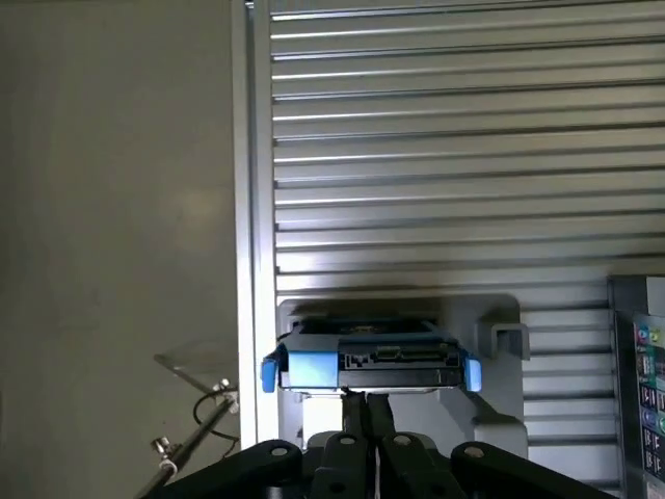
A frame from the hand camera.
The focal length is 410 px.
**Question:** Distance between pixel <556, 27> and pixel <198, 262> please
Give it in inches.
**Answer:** Somewhere around 42.7in.

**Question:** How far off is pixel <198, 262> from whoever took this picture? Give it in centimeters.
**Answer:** Estimated at 124.0cm.

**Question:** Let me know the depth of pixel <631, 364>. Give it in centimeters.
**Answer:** The depth is 34.1cm.

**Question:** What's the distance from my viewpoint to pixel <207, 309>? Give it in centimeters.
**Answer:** It's about 122.9cm away.

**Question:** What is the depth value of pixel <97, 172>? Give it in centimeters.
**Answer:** The depth is 127.8cm.

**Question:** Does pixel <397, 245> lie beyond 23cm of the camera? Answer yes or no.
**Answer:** yes

